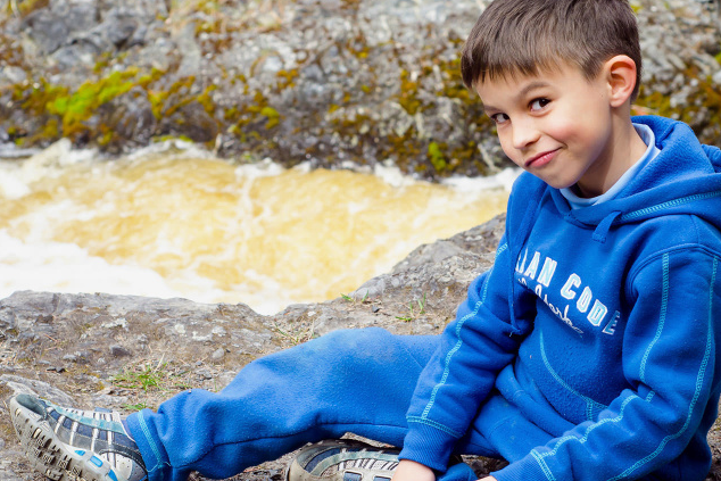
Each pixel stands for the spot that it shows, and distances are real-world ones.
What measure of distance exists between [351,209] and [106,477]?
12.8ft

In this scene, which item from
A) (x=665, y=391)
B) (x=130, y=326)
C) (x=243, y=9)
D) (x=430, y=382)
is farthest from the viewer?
(x=243, y=9)

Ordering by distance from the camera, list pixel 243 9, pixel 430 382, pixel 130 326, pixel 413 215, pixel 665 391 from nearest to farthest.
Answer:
pixel 665 391 < pixel 430 382 < pixel 130 326 < pixel 413 215 < pixel 243 9

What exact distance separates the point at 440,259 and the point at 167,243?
2.33 meters

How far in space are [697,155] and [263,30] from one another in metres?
5.48

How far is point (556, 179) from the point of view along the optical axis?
6.88 ft

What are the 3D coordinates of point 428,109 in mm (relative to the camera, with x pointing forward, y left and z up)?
(6642, -535, 1031)

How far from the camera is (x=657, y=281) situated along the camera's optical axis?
6.37 ft

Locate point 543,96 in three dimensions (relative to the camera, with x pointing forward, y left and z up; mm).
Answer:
(2069, -450, 356)

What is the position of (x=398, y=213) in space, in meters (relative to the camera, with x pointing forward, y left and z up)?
(6.14, -0.28, 0.20)

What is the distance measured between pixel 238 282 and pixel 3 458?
9.28ft

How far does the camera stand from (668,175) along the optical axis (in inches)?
81.4

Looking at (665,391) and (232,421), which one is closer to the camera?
(665,391)

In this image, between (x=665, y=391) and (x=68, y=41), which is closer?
(x=665, y=391)

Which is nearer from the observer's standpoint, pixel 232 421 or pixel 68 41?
pixel 232 421

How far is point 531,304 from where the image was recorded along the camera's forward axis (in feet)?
8.00

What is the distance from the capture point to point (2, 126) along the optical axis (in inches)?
280

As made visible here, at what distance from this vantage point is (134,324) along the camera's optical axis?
385cm

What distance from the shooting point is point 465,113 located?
6.65 metres

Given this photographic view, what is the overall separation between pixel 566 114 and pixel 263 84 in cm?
504

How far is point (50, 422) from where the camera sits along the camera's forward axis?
2.52 meters

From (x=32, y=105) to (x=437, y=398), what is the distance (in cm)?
584

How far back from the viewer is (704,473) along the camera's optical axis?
2.32 meters
